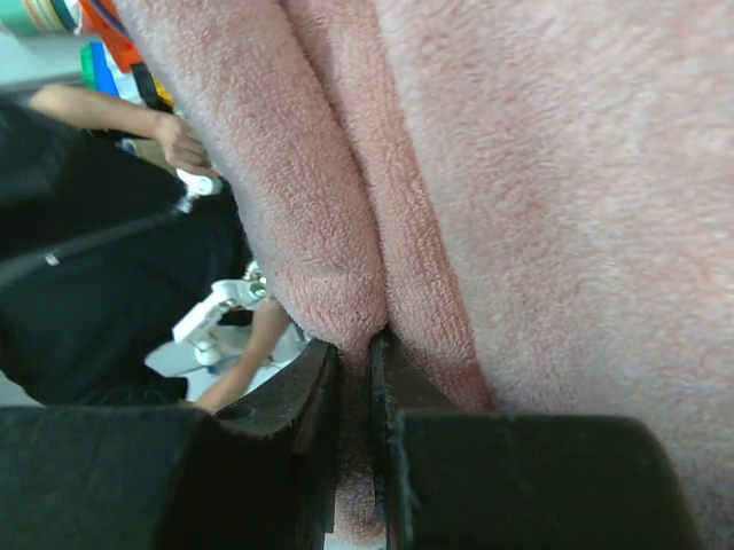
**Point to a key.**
I can't spot any key.

**Let me know the depth of the towel at <539, 172>. A rough figure will do.**
The towel at <539, 172> sits 8 cm from the camera.

